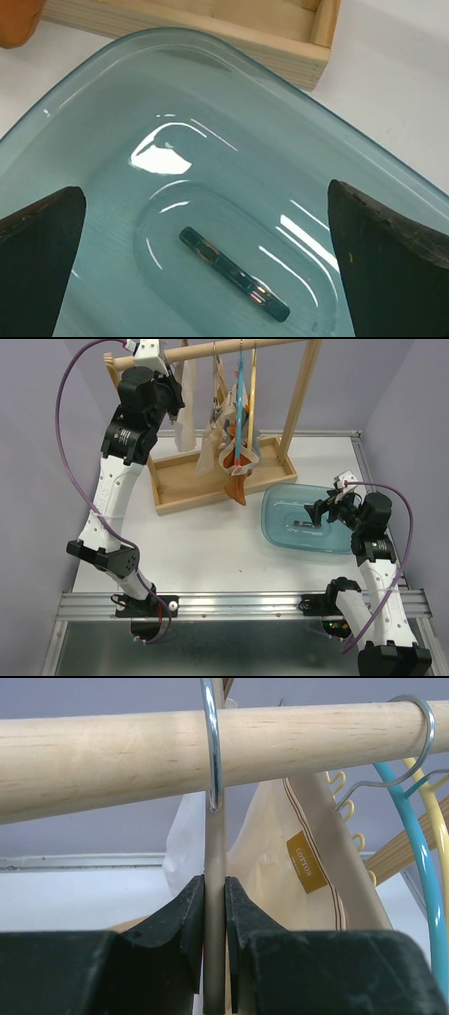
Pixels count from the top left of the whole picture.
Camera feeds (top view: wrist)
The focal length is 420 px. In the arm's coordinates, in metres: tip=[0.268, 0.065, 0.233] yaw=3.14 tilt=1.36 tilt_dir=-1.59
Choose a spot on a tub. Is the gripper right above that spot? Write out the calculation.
Tub: pixel (89, 146)
Where the gripper would land: (195, 287)
Gap right in the picture ≈ -0.091 m
Gap up in the picture ≈ 0.107 m
Picture right, in the arm's axes = (cos(yaw), sin(yaw)) = (cos(3.14), sin(3.14)) = (-1.000, 0.002)
Picture up, in the arm's axes = (-sin(yaw), cos(yaw)) = (-0.002, -1.000)
Move = gap right * picture right + gap up * picture up = -0.091 * (-1.000, 0.002) + 0.107 * (-0.002, -1.000) = (0.091, -0.107) m
New position = tip + move = (0.268, 0.065) + (0.091, -0.107) = (0.359, -0.042) m
Distance to move = sqrt(0.091^2 + (-0.107)^2) = 0.140 m
Lined up (within 0.02 m)? 0.140 >= 0.02, so no
